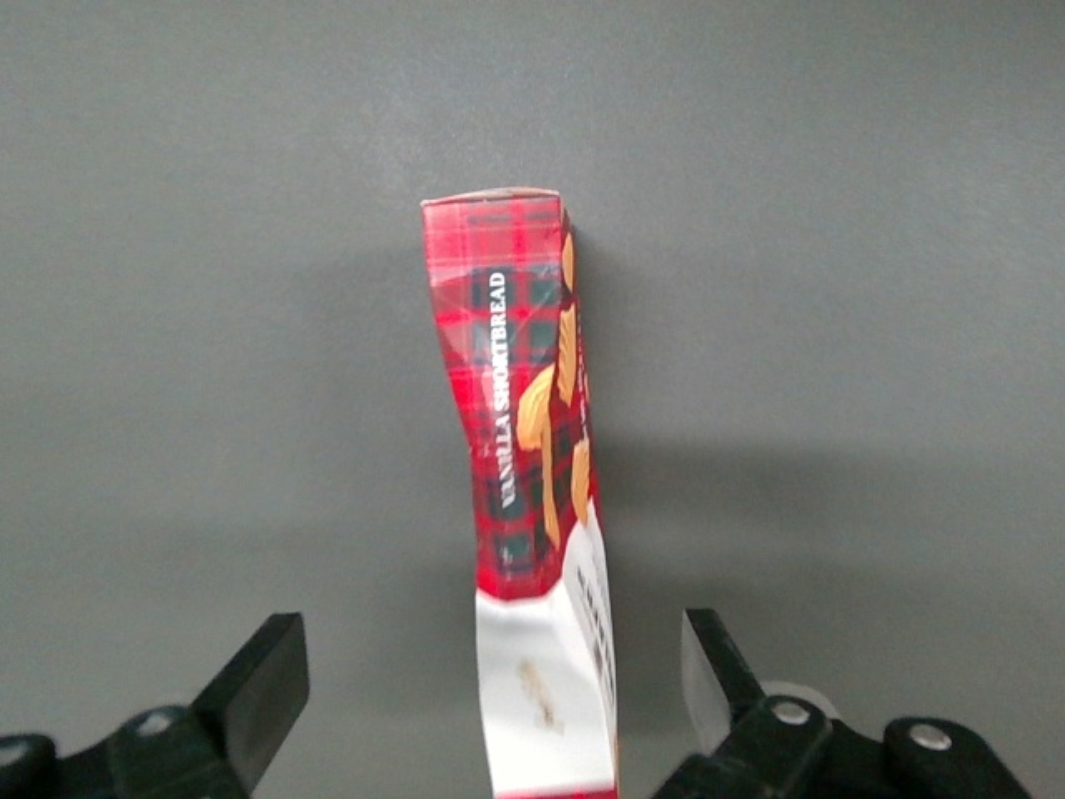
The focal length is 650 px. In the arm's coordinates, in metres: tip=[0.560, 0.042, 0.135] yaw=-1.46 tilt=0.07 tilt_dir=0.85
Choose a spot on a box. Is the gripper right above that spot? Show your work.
Box: at (530, 498)
Going straight down, the gripper lands at: (501, 570)
Gap right in the image ≈ 0.009 m
Gap up in the image ≈ 0.022 m
Image right, in the arm's axes = (cos(yaw), sin(yaw)) = (cos(-1.46), sin(-1.46)) = (0.111, -0.994)
Image up, in the arm's axes = (-sin(yaw), cos(yaw)) = (0.994, 0.111)
Move = gap right · image right + gap up · image up = 0.009 · (0.111, -0.994) + 0.022 · (0.994, 0.111) = (0.023, -0.007) m
Goal = tip + move = (0.560, 0.042) + (0.023, -0.007) = (0.583, 0.035) m
Length of the move = √(0.023² + (-0.007)²) = 0.024 m
Lined up (within 0.02 m)? 0.024 ≥ 0.02, so no
